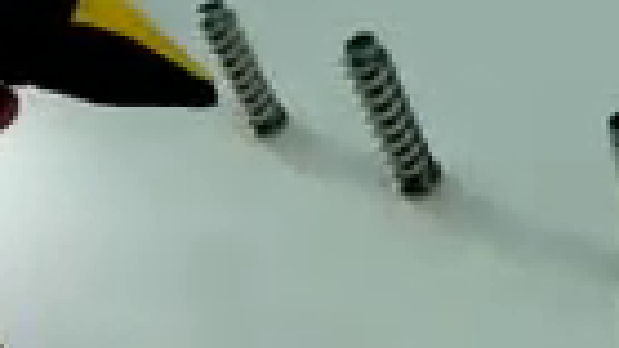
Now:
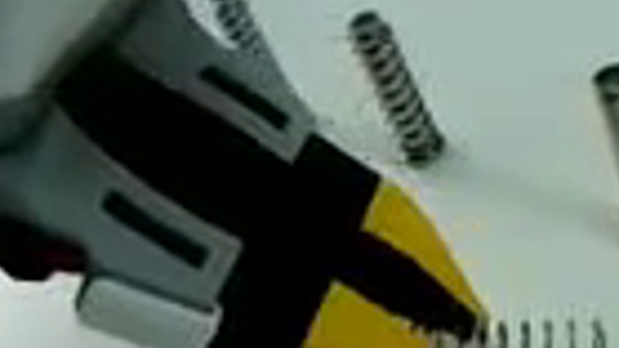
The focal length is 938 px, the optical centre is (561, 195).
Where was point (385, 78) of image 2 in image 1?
[381, 104]
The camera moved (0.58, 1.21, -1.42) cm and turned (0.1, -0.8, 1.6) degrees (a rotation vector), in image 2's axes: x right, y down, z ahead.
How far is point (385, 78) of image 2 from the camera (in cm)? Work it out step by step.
In image 1: (381, 104)
Lens distortion: small
Without the rotation = (381, 104) rotated by (-0.1, 0.8, -1.6) degrees = (392, 111)
Parallax in y = 111 - 78 = 33 px
Pixels from centre = 111 - 195 = -84 px
Depth = (focal length * move down - pixels from centre * move ahead) / parallax = (938 * 1.21 - (-84) * (-1.42)) / 33 = (1134.98 - 119.28) / 33 = 1015.7 / 33 = 30.8 cm
